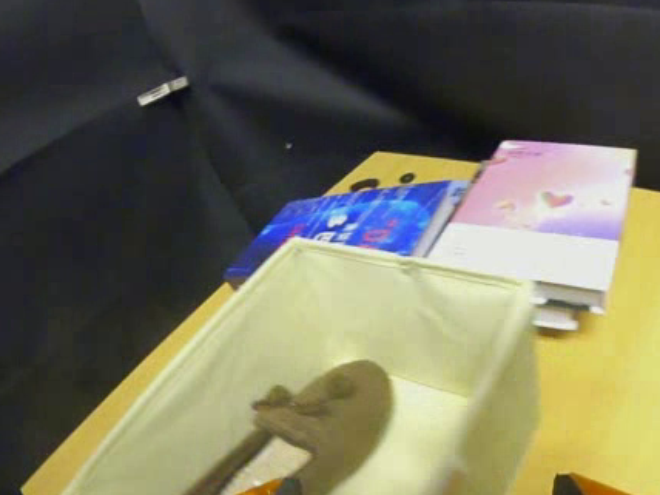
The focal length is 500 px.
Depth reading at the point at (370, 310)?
0.366 m.
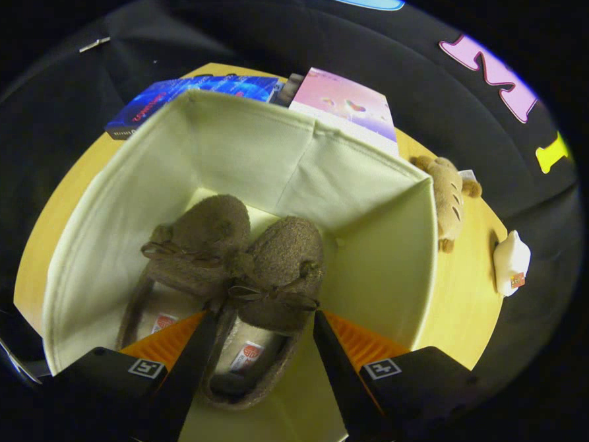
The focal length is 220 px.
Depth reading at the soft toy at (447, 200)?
0.309 m.
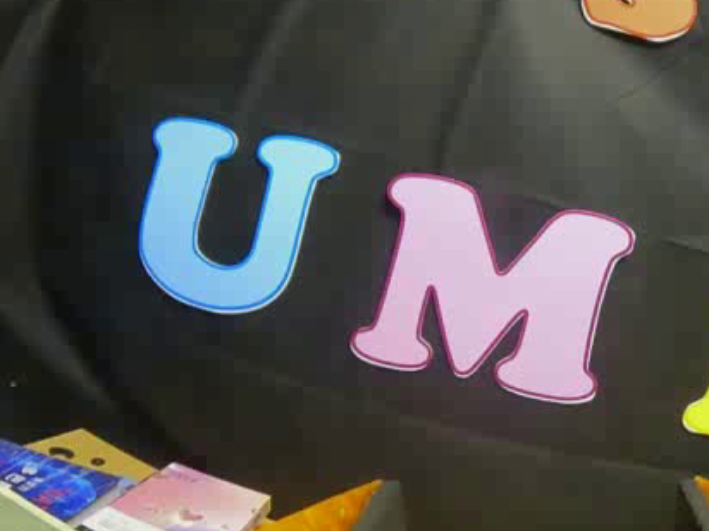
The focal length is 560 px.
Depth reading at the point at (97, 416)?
1.017 m.
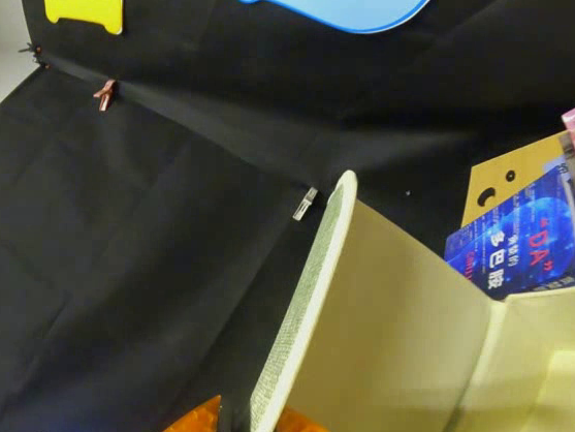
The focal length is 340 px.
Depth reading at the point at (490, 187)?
0.614 m.
